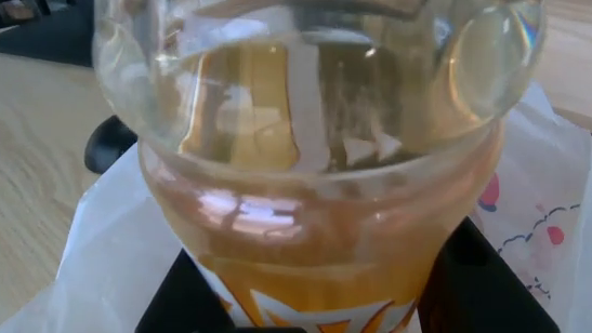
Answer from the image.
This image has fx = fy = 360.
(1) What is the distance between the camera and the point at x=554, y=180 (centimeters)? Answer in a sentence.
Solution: The point at x=554, y=180 has a depth from the camera of 20.0 cm.
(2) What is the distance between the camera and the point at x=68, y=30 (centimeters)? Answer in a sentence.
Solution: The point at x=68, y=30 has a depth from the camera of 59.7 cm.
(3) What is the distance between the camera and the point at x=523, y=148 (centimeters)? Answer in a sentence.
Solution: The point at x=523, y=148 has a depth from the camera of 21.5 cm.
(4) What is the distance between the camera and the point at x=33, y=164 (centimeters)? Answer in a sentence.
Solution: The point at x=33, y=164 has a depth from the camera of 34.4 cm.
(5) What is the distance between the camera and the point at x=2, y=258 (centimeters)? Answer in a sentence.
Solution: The point at x=2, y=258 has a depth from the camera of 25.6 cm.
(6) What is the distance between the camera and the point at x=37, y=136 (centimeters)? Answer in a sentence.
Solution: The point at x=37, y=136 has a depth from the camera of 38.2 cm.
